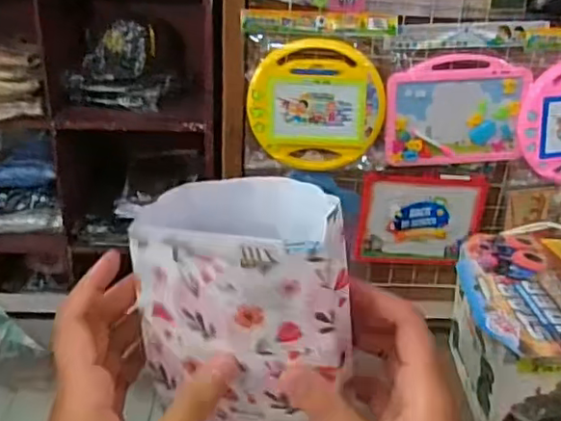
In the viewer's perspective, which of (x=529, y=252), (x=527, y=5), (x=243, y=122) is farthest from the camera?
(x=243, y=122)

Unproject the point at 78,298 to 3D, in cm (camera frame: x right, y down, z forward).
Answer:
(-9.7, 4.2, 29.8)

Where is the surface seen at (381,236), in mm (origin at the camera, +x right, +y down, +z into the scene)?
(232, 58, 1365)

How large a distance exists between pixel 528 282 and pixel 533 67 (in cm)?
87.9

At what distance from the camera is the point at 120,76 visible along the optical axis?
51.82 inches

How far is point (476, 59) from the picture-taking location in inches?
45.52

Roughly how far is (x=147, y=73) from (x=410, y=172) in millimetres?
631

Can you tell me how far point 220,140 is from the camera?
1293mm

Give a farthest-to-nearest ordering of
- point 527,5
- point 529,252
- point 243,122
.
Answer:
point 243,122 > point 527,5 > point 529,252

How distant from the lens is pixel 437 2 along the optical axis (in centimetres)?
110.3

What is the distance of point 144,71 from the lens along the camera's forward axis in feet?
4.369

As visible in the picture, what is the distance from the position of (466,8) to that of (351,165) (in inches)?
15.68

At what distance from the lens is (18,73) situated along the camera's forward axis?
123.4cm

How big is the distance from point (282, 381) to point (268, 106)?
38.51 inches

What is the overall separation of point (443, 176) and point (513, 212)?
0.581 feet

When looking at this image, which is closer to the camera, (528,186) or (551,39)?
(551,39)

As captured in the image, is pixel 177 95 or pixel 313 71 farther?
pixel 177 95

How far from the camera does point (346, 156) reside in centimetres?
126.8

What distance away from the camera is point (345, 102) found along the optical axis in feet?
3.930

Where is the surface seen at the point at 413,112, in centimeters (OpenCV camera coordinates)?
(27.5, -20.5, 120.4)

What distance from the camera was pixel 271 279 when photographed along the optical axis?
0.258 metres

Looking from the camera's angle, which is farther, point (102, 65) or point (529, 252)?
point (102, 65)

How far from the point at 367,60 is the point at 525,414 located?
877mm
